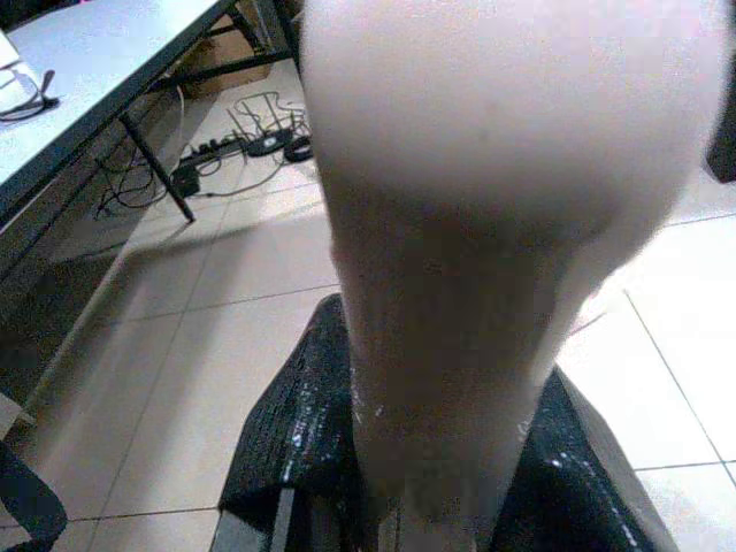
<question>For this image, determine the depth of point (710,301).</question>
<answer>It's roughly 861 millimetres from the lens.</answer>
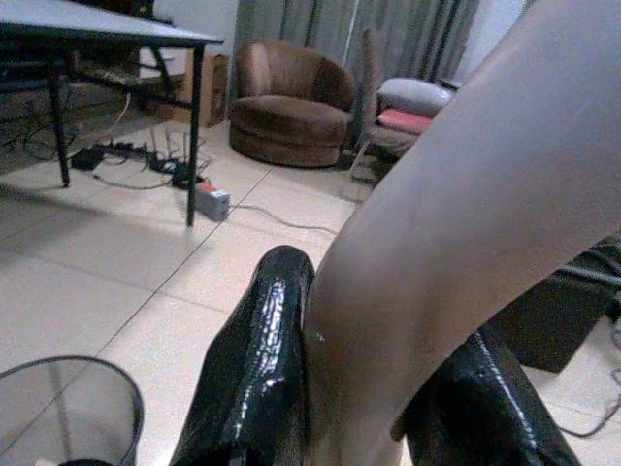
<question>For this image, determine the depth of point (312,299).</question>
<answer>It's roughly 63 millimetres from the lens.</answer>
